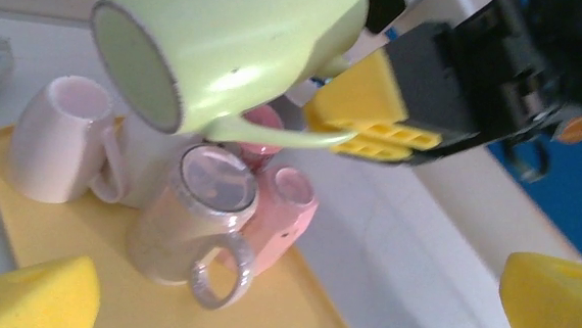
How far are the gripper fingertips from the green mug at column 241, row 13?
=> The separation between the fingertips and the green mug at column 241, row 13 measures 9.6 cm.
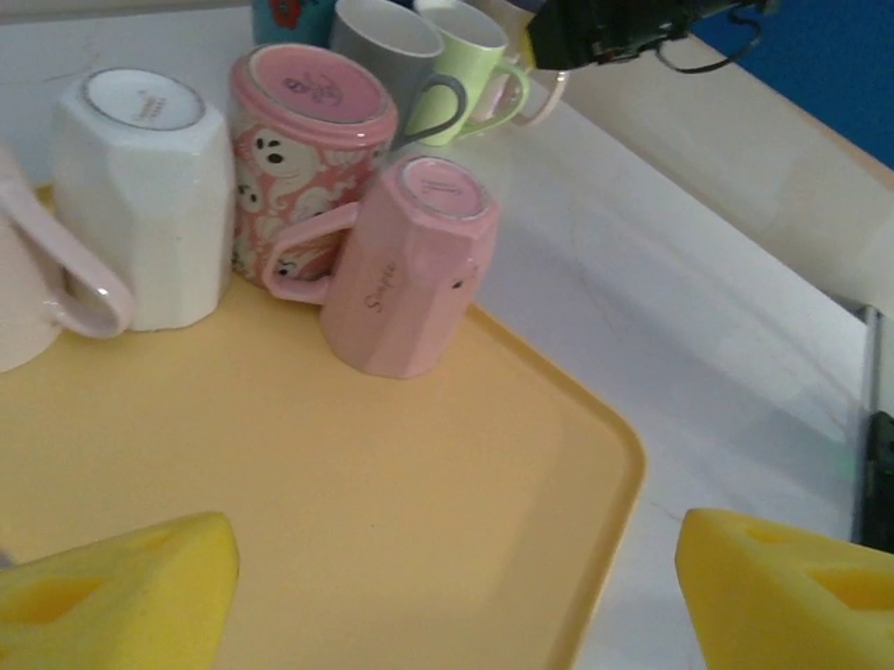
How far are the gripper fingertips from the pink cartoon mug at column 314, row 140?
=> The separation between the fingertips and the pink cartoon mug at column 314, row 140 measures 22.2 cm.
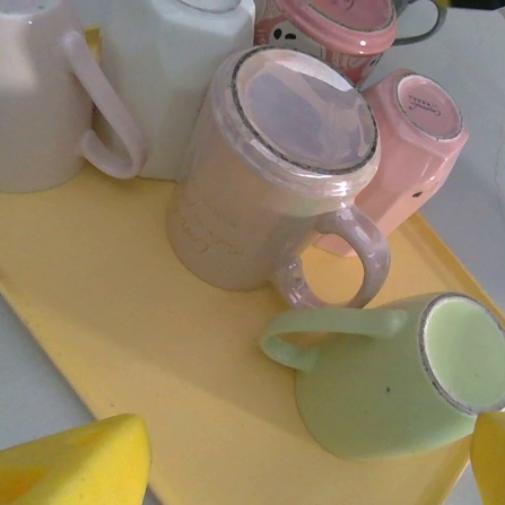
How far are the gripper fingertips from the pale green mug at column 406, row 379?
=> The separation between the fingertips and the pale green mug at column 406, row 379 measures 11.6 cm.
